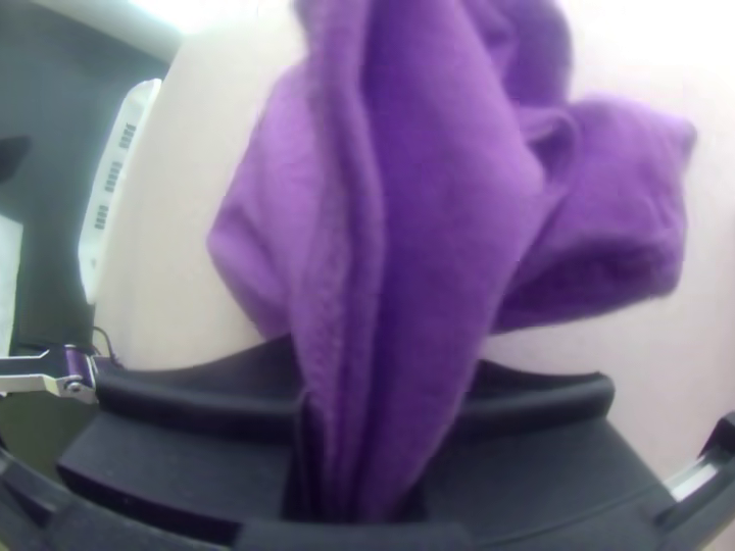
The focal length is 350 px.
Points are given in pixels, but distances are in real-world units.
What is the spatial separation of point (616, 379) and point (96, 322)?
2.901ft

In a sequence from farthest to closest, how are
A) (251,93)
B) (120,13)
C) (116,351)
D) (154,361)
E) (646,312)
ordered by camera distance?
(120,13) > (116,351) > (154,361) > (251,93) > (646,312)

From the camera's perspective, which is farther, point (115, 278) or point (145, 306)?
point (115, 278)

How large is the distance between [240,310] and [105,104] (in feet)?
4.825

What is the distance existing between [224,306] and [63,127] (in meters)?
1.389

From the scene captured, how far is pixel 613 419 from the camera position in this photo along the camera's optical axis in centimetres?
14.2

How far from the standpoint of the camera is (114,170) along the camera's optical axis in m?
0.862

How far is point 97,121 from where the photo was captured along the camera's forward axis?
1055 millimetres

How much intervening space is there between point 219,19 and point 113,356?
653 mm

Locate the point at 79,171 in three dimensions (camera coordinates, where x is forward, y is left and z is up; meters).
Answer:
(1.013, 1.167, 0.378)

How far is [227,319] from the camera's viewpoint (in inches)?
12.61

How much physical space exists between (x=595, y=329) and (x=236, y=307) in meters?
0.289

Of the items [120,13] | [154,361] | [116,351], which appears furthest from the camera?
[120,13]

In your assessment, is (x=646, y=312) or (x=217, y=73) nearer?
(x=646, y=312)

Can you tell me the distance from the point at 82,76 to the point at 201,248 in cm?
141.5

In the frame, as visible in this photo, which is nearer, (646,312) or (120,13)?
(646,312)

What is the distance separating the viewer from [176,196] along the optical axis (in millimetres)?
423

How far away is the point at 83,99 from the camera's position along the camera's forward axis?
0.969 m

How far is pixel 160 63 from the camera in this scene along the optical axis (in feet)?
3.923

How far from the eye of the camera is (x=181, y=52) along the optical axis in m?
0.561

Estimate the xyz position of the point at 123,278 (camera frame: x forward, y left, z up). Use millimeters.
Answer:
(523, 440, -18)

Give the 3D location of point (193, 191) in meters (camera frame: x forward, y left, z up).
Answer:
(0.395, 0.220, 0.102)

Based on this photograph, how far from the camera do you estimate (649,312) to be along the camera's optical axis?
13.9 centimetres
